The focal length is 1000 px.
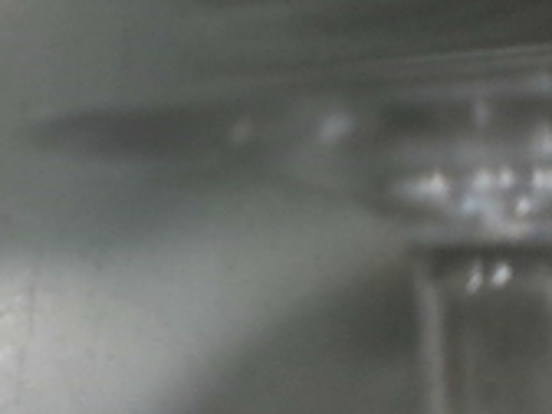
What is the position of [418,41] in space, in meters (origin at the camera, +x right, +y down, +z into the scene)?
(0.016, -0.018, 0.111)

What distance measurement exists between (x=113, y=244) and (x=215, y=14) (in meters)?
0.028

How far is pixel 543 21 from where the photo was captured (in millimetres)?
112

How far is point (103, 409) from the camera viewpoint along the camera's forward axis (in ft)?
0.378

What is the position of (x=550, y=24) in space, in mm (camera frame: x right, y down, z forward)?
(30, -20, 112)

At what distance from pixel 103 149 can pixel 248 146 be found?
1.6cm

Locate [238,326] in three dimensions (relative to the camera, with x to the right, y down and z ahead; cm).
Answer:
(-0.4, 1.4, 11.5)

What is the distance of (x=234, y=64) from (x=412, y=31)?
2.0 cm

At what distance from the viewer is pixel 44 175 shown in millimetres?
109

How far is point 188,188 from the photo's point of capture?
0.364ft

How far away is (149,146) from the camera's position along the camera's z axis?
10.9cm

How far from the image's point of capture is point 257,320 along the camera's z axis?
0.378 feet

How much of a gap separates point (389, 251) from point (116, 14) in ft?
0.133

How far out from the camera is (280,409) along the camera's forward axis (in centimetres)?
11.8

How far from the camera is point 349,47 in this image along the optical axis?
0.110 m

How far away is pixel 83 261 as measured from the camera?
0.111 m
